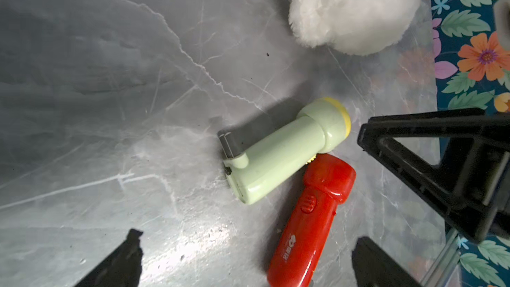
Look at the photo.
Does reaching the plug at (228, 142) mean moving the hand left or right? The answer is left.
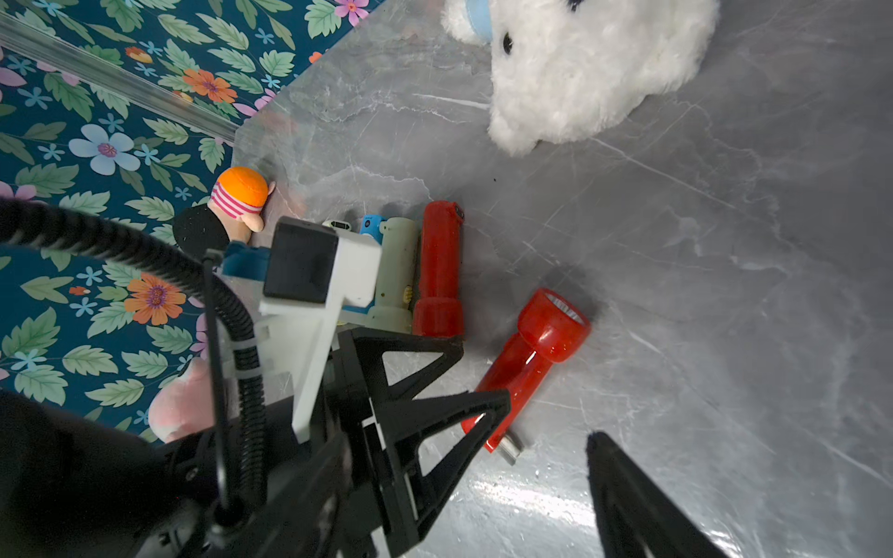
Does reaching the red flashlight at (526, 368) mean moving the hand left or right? The answer is right.
